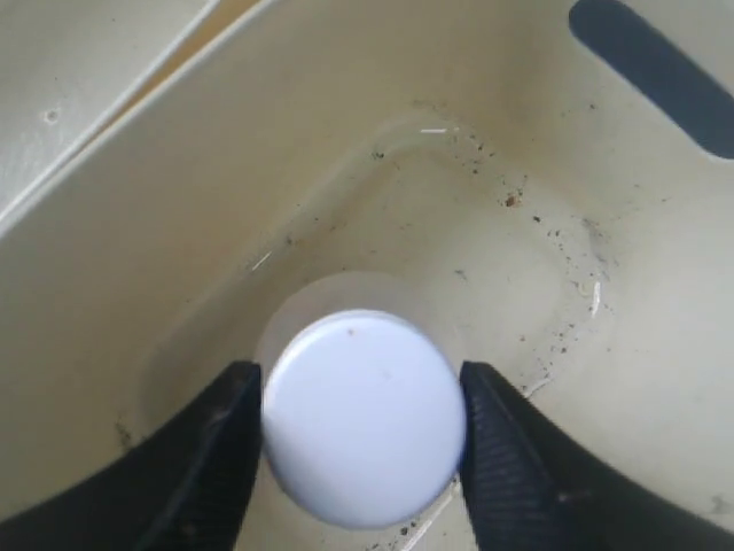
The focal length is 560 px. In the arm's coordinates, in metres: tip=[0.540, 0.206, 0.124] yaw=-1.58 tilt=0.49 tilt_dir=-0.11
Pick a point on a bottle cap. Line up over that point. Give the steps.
Bottle cap: at (365, 414)
Where the gripper would land: (362, 402)
Error right in the image ≈ -0.001 m
Error up in the image ≈ 0.000 m
Image right, in the arm's axes = (cos(yaw), sin(yaw)) = (cos(-1.58), sin(-1.58)) = (-0.009, -1.000)
Image up, in the arm's axes = (-sin(yaw), cos(yaw)) = (1.000, -0.009)
Move = error right × image right + error up × image up = -0.001 × (-0.009, -1.000) + 0.000 × (1.000, -0.009) = (0.000, 0.001) m
New position = tip + move = (0.540, 0.206) + (0.000, 0.001) = (0.540, 0.207) m
Length of the move = √(0.000² + 0.001²) = 0.001 m
Lined up to begin with (within 0.02 m)? 0.001 < 0.02, so yes
